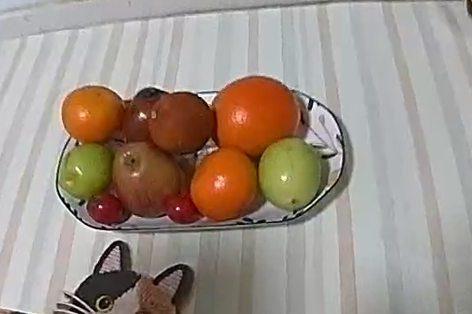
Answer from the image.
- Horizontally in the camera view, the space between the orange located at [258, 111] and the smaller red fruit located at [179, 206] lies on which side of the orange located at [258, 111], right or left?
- left
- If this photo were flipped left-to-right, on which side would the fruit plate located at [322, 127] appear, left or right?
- left
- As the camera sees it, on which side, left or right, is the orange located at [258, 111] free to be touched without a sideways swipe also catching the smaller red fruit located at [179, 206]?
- right
